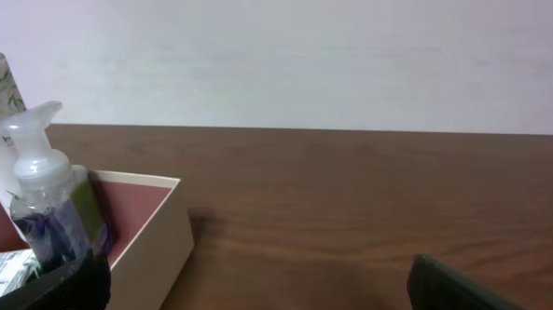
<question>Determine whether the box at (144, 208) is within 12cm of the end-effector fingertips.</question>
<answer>No.</answer>
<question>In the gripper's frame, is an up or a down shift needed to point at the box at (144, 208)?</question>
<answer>down</answer>
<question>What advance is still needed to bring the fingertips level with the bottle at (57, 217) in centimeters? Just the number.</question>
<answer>14</answer>
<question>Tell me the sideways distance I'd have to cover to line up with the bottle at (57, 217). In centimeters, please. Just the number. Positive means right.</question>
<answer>-17</answer>
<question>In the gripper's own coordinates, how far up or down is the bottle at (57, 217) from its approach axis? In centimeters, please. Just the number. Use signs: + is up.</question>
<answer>-8</answer>
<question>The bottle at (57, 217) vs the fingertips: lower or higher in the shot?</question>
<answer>Higher.</answer>
